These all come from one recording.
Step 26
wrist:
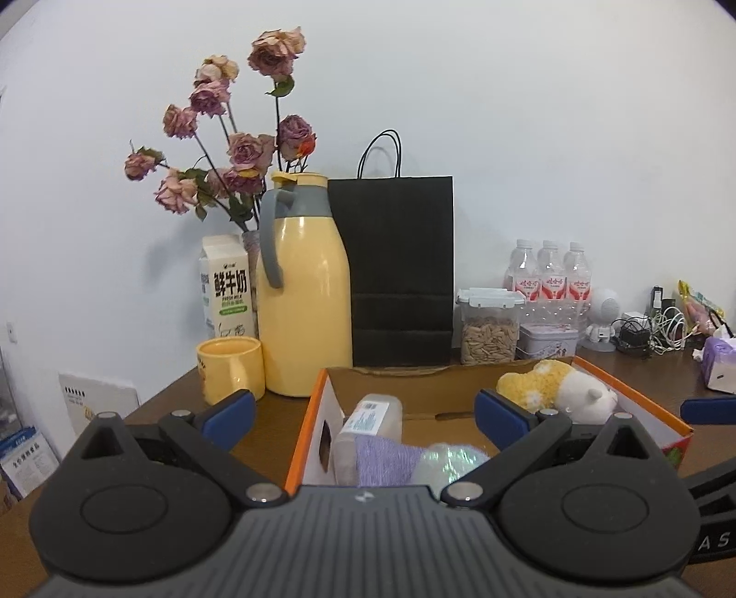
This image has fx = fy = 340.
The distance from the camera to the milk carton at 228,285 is fifty-three centimetres.
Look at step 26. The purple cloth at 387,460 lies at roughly twenty-four centimetres from the camera.
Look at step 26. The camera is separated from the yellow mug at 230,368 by forty centimetres.
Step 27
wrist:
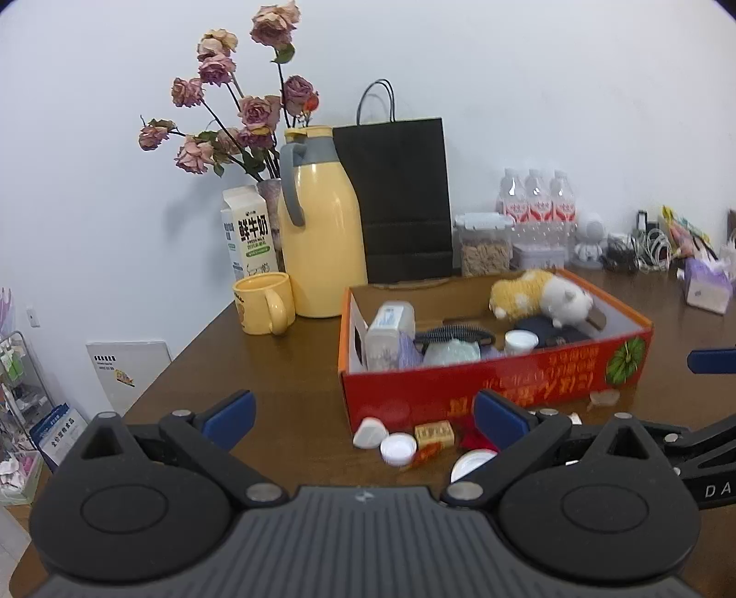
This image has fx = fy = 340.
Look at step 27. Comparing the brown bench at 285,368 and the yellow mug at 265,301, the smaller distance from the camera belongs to the brown bench.
